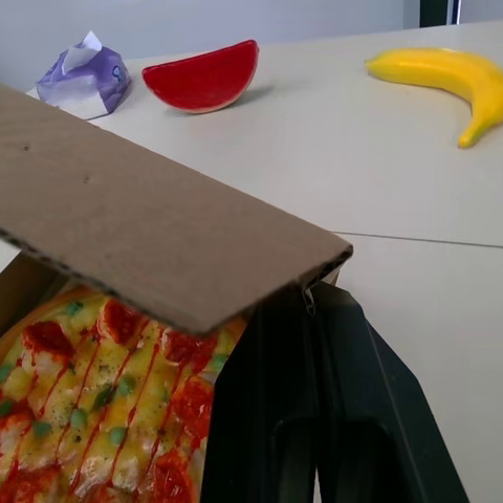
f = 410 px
The gripper is over the banana and must go to the pizza. Which way across the image should it move, left or right? left
Sorting the banana and the pizza by pixel row counted from the top, smallest first, which ends up first in the list: the banana or the pizza? the banana
With image rows numbered from the top starting at zero, is the row number of the pizza smaller than that of the banana? no
After the wrist spins the camera 360 degrees about its viewing axis, where does the pizza appear, left or right? left
If someone said the banana is nearer the camera than the pizza, would they be wrong or right? wrong
